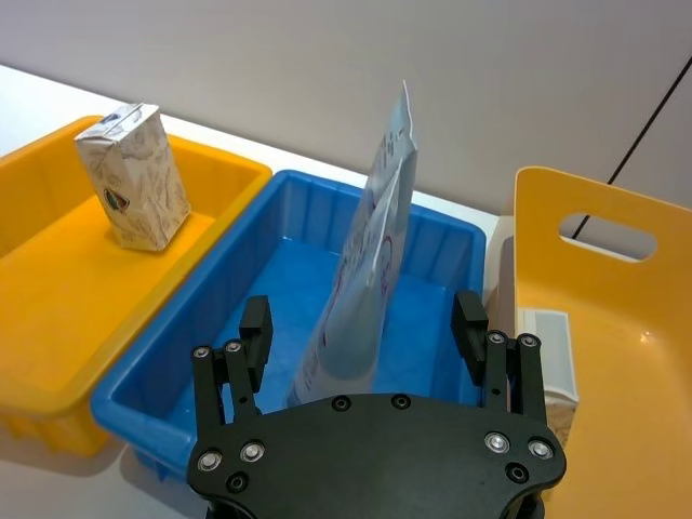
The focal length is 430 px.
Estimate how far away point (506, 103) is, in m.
0.44
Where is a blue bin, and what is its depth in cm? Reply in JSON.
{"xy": [279, 251], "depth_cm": 37.7}
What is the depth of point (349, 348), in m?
0.16
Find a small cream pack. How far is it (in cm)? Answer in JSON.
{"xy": [125, 156], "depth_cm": 28.6}
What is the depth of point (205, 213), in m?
0.39
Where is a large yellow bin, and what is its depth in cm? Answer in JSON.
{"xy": [78, 294], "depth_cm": 30.8}
